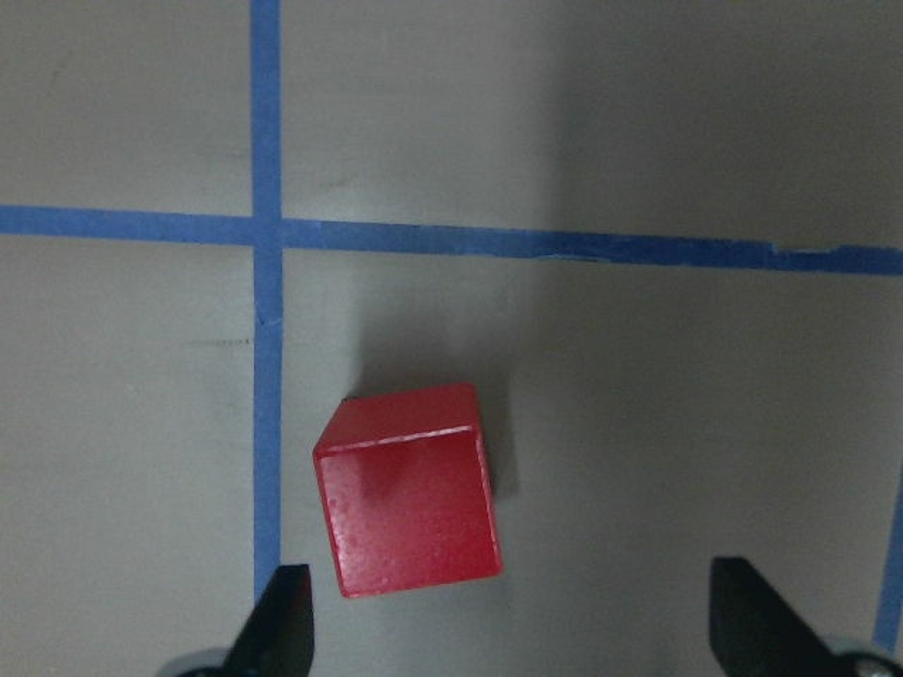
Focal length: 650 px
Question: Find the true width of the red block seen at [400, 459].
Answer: 4.8 centimetres

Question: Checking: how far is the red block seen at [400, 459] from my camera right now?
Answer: 18.8 centimetres

